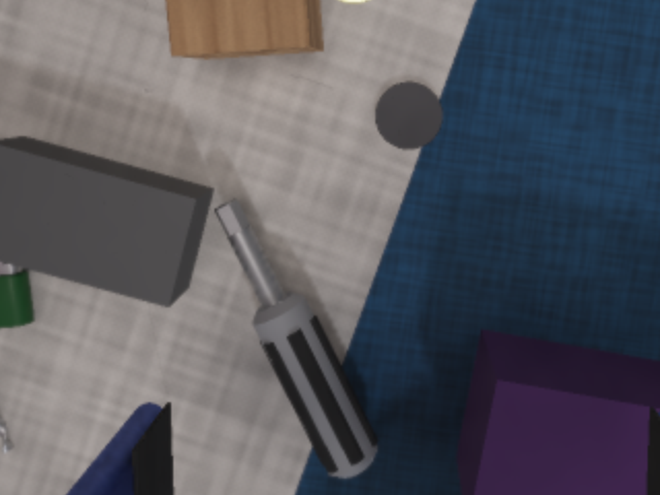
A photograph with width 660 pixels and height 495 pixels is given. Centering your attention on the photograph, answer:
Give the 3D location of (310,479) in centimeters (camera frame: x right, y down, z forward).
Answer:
(-0.6, 8.2, 27.9)

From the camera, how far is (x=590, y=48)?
23.5 centimetres

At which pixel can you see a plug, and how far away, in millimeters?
[7, 295], 262 millimeters

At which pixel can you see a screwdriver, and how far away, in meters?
(302, 357), 0.245 meters

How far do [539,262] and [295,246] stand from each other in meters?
0.08

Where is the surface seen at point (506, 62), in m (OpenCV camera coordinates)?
(0.059, -0.062, 0.239)

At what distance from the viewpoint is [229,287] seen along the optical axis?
26.3cm

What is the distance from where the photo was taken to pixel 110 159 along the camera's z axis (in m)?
0.26

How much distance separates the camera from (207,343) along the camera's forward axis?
269 mm

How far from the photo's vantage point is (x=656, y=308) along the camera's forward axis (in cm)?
25.3

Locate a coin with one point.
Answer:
(409, 116)

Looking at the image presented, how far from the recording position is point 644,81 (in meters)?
0.24

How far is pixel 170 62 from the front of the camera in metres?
0.25

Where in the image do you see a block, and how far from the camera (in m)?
(87, 219), 0.239 m

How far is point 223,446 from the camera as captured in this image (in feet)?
0.91
